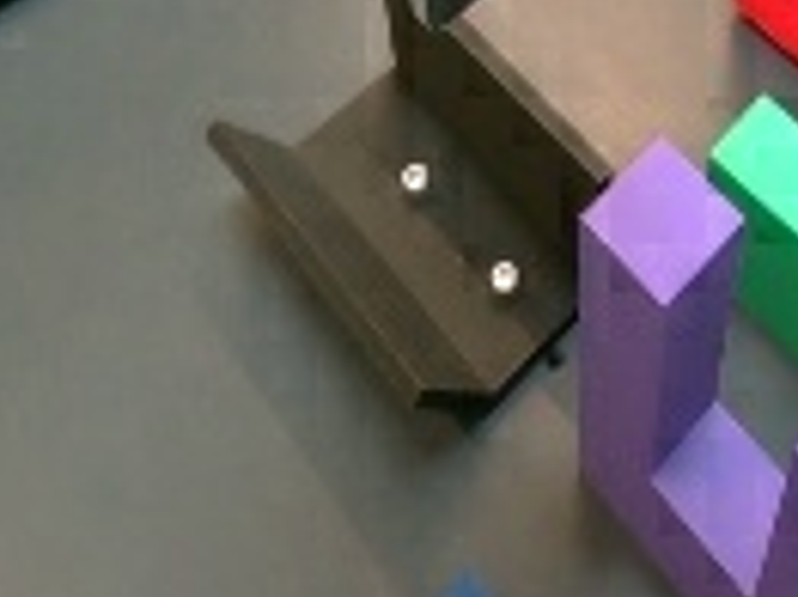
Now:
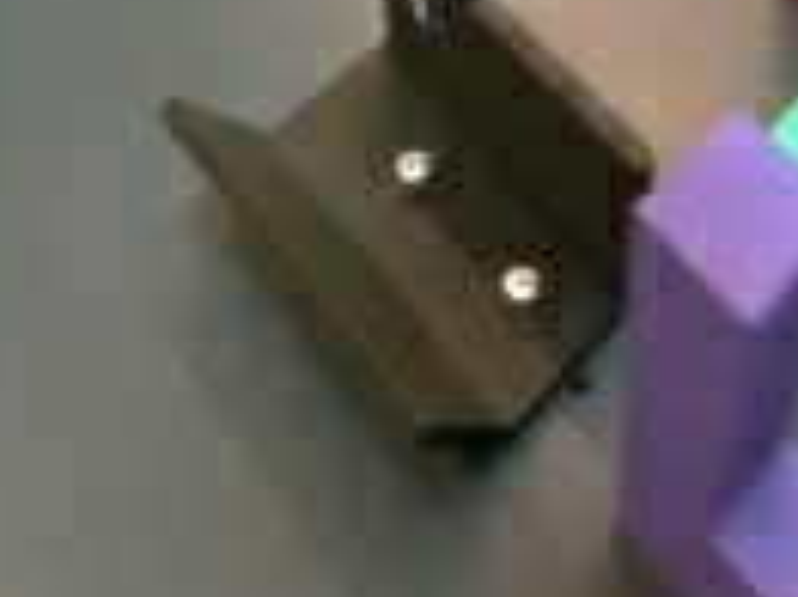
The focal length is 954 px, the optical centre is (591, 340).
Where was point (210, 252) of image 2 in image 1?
[244, 248]
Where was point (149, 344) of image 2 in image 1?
[194, 324]
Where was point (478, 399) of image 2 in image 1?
[466, 369]
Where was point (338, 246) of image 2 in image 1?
[351, 243]
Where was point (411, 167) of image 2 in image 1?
[413, 178]
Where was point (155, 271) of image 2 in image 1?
[198, 263]
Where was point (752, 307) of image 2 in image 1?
[673, 293]
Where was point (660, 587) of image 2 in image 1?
[616, 525]
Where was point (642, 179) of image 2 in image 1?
[599, 190]
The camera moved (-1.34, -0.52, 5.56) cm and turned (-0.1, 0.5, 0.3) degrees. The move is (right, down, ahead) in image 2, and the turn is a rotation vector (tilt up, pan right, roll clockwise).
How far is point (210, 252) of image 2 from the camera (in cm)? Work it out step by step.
In image 1: (244, 248)
Lens distortion: small, but non-square pixels can throw off triangulation
Depth ≈ 30.3 cm
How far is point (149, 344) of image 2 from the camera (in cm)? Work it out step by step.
In image 1: (194, 324)
Lens distortion: small
Corrected for the turn = (194, 324) rotated by (0.1, -0.5, -0.3) degrees = (184, 324)
Shift in x = 184 − 149 = 35 px
Pixels from centre = 184 − 591 = -407 px
Depth = (focal length × move right − pixels from centre × move ahead) ÷ shift = (954 × (-1.34) − (-407) × 5.56) ÷ 35 = (-1278.36 − (-2262.92)) ÷ 35 = 984.56 ÷ 35 = 28.1 cm
